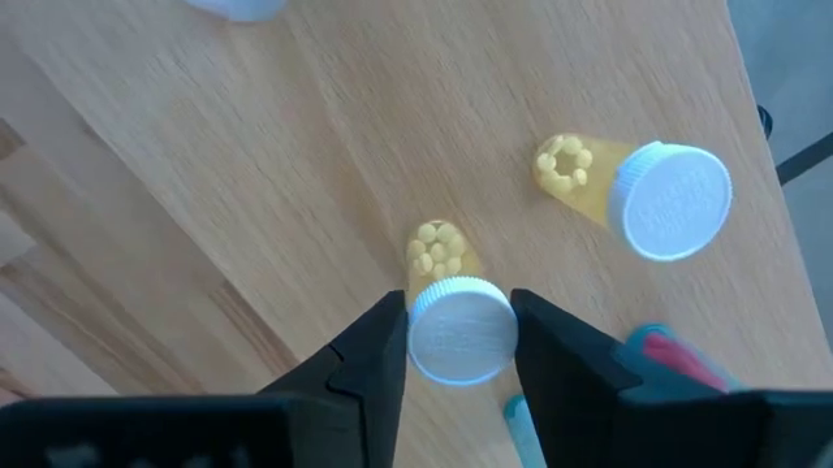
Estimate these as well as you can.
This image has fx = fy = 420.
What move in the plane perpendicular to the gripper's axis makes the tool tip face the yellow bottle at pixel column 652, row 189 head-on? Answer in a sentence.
Getting the TCP in line with the yellow bottle at pixel column 652, row 189 takes 3.9 centimetres to the right and 3.3 centimetres up.
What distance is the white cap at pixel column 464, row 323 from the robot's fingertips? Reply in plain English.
Distance from the fingertips to the white cap at pixel column 464, row 323: 1.4 centimetres.
